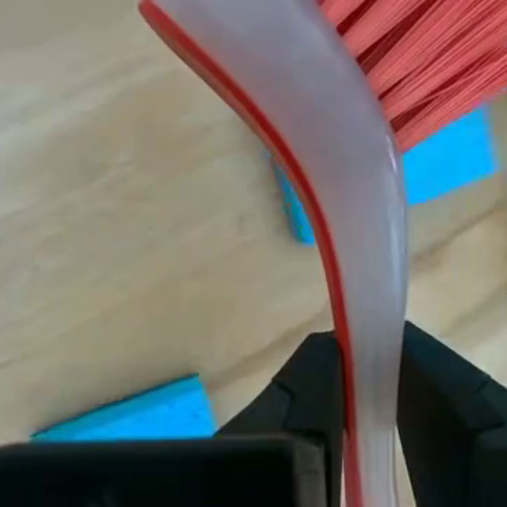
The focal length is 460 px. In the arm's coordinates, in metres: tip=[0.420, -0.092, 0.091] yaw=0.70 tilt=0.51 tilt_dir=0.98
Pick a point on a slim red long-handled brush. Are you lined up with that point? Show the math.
Slim red long-handled brush: pixel (355, 183)
Spot straight below the gripper: (237, 264)
Gap right in the image ≈ -0.007 m (as if seen from straight overhead; perspective puts the point's pixel right of the landing spot)
Gap up in the image ≈ 0.036 m
Image right, in the arm's axes = (cos(yaw), sin(yaw)) = (cos(0.70), sin(0.70)) = (0.765, 0.644)
Image up, in the arm's axes = (-sin(yaw), cos(yaw)) = (-0.644, 0.765)
Move = gap right × image right + gap up × image up = -0.007 × (0.765, 0.644) + 0.036 × (-0.644, 0.765) = (-0.029, 0.023) m
Goal = tip + move = (0.420, -0.092) + (-0.029, 0.023) = (0.391, -0.069) m
Length of the move = √((-0.029)² + 0.023²) = 0.037 m
Lined up (within 0.02 m)? 0.037 ≥ 0.02, so no
